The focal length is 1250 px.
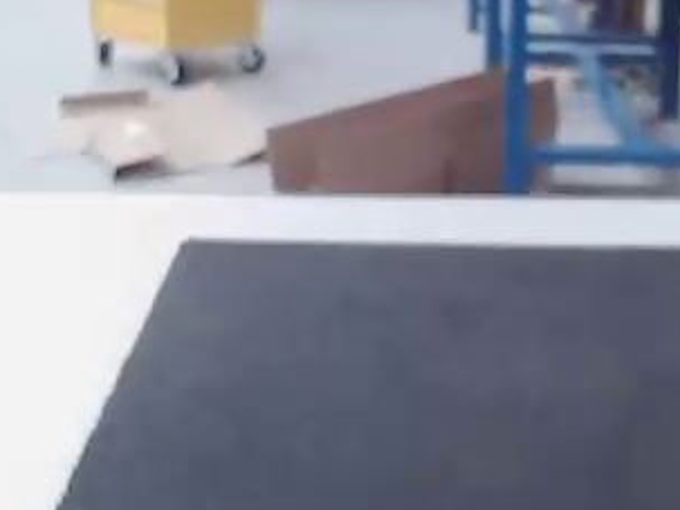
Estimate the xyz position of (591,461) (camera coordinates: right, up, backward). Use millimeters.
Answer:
(138, -116, -671)

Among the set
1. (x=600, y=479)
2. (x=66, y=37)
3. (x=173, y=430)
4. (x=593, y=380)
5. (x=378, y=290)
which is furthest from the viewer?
(x=66, y=37)

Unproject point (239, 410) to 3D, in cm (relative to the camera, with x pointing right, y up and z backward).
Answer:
(-6.1, -9.2, -73.1)

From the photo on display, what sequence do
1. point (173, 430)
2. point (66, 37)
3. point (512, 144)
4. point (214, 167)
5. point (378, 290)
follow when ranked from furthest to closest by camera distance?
1. point (66, 37)
2. point (214, 167)
3. point (512, 144)
4. point (378, 290)
5. point (173, 430)

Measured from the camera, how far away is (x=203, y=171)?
3.97 metres

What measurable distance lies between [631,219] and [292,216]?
29.5 cm

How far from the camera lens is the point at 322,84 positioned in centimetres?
503.3

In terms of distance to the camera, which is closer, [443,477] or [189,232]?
[443,477]

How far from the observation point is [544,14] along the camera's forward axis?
5763 millimetres

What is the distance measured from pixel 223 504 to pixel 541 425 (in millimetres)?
197

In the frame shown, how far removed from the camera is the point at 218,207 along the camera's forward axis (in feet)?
3.59

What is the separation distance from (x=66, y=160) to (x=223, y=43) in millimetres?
1435

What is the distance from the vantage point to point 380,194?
10.261ft

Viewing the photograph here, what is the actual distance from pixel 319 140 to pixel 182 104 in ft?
6.30

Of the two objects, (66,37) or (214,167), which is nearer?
(214,167)

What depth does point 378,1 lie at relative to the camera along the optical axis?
22.718 ft

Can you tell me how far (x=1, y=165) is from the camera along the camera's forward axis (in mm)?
3979

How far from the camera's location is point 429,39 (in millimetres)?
5955

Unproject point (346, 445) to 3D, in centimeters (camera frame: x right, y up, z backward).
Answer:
(0.3, -10.7, -69.2)

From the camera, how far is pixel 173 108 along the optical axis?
4.67 m

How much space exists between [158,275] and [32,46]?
5.17m

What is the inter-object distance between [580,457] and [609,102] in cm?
316.7

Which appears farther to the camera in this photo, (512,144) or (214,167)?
(214,167)
